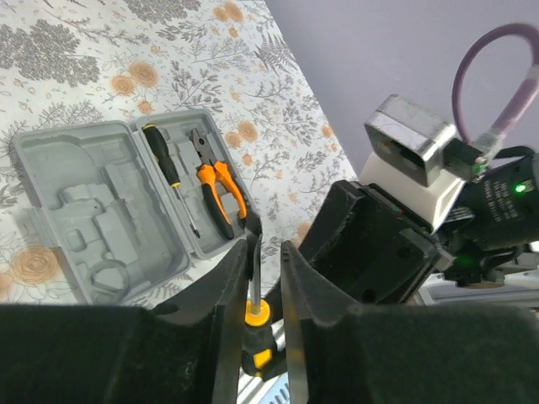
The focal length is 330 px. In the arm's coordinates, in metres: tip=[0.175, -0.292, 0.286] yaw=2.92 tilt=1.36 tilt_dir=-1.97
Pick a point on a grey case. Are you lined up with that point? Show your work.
Grey case: at (107, 209)
Spot straight below the gripper: (103, 304)
Gap right in the picture ≈ -0.017 m
Gap up in the picture ≈ 0.099 m
Picture right, in the arm's axes = (cos(yaw), sin(yaw)) = (cos(2.92), sin(2.92)) = (-0.976, 0.220)
Picture up, in the arm's axes = (-sin(yaw), cos(yaw)) = (-0.220, -0.976)
Move = gap right × picture right + gap up × picture up = -0.017 × (-0.976, 0.220) + 0.099 × (-0.220, -0.976) = (-0.005, -0.100) m
New position = tip + move = (0.175, -0.292) + (-0.005, -0.100) = (0.170, -0.392) m
Distance to move = √((-0.005)² + (-0.100)²) = 0.100 m
Lined up (within 0.02 m)? 0.100 ≥ 0.02, so no
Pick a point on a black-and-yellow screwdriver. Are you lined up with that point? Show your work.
Black-and-yellow screwdriver: at (154, 136)
Spot straight below the gripper: (103, 304)
Gap right in the picture ≈ 0.016 m
Gap up in the picture ≈ 0.203 m
Picture right, in the arm's axes = (cos(yaw), sin(yaw)) = (cos(2.92), sin(2.92)) = (-0.976, 0.220)
Picture up, in the arm's axes = (-sin(yaw), cos(yaw)) = (-0.220, -0.976)
Move = gap right × picture right + gap up × picture up = 0.016 × (-0.976, 0.220) + 0.203 × (-0.220, -0.976) = (-0.060, -0.195) m
New position = tip + move = (0.175, -0.292) + (-0.060, -0.195) = (0.115, -0.487) m
Distance to move = √((-0.060)² + (-0.195)²) = 0.204 m
Lined up (within 0.02 m)? 0.204 ≥ 0.02, so no
